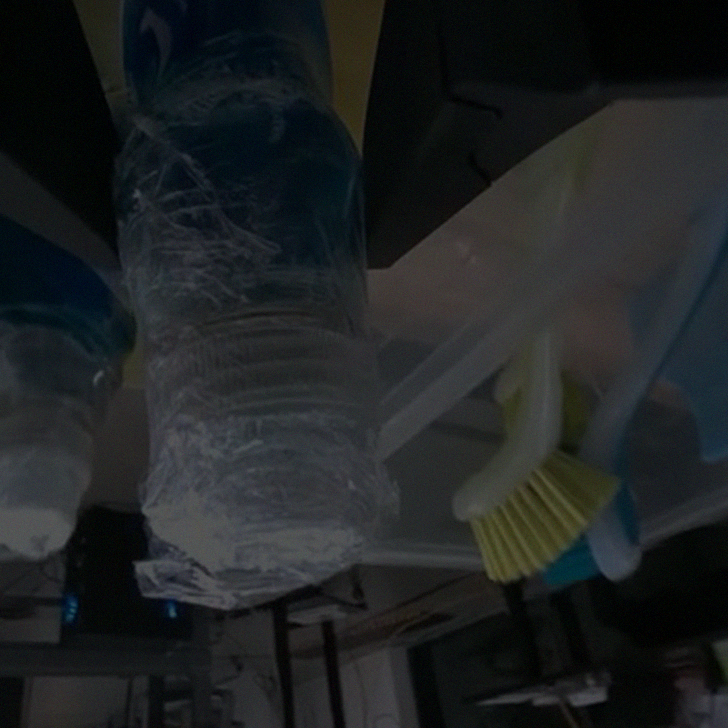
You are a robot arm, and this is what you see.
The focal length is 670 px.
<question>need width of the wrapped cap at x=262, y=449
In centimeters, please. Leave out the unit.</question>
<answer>2.9</answer>
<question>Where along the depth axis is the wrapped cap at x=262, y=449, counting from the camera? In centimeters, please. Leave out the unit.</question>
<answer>8.0</answer>
